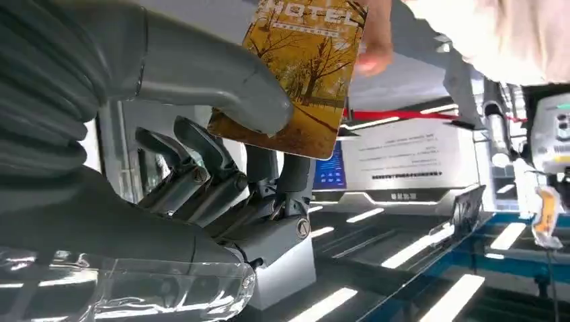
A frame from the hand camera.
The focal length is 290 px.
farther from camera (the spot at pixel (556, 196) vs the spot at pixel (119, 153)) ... the spot at pixel (119, 153)
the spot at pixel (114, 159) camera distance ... 2.85 m
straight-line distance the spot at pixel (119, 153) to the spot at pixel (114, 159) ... 0.08 m
